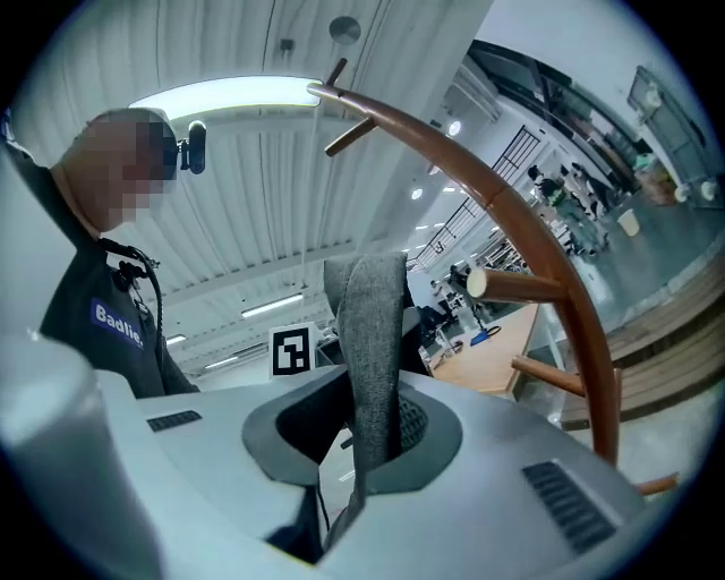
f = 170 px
Point column 276, row 279 sits 10 feet from the camera.
The Euclidean distance from point column 299, row 220 to point column 478, row 148 measures 21 feet.
Between point column 438, row 265 and point column 221, row 206, the lens is nearest to point column 221, row 206.
